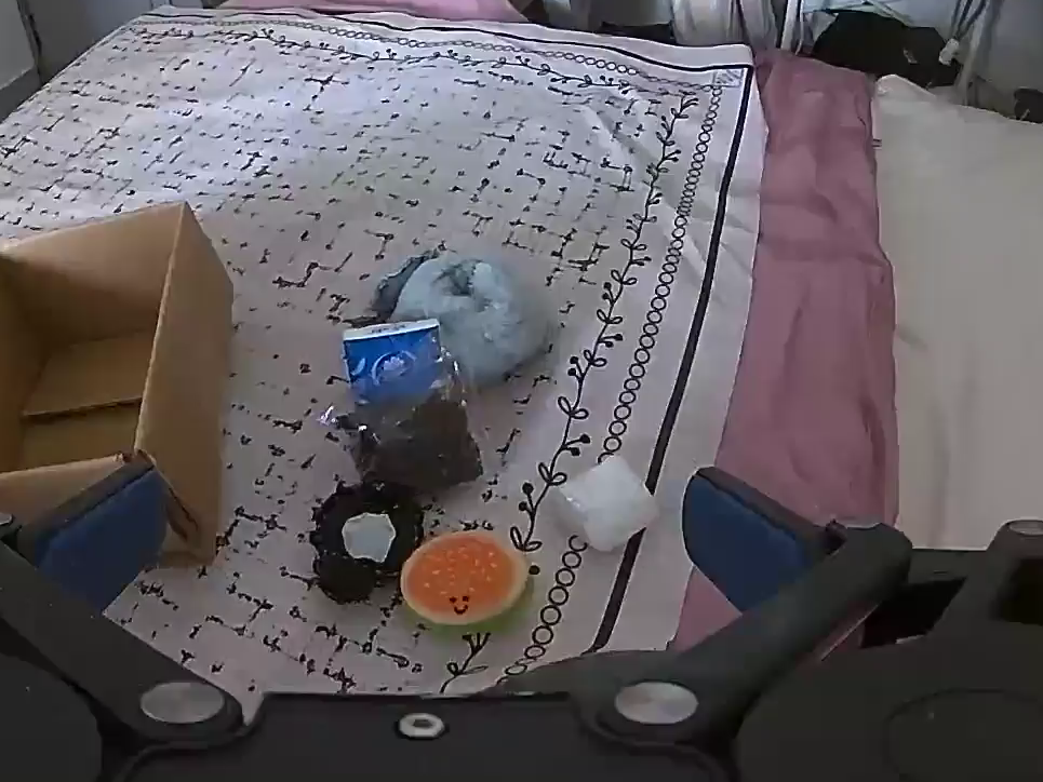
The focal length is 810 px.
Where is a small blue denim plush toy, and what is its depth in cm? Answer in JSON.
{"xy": [496, 321], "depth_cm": 45.2}
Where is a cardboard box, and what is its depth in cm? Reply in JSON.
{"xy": [82, 355], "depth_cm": 52.4}
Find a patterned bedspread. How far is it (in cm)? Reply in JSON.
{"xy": [329, 150], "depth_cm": 70.0}
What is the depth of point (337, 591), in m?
0.37
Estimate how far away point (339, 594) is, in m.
0.37
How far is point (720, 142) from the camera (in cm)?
66.9
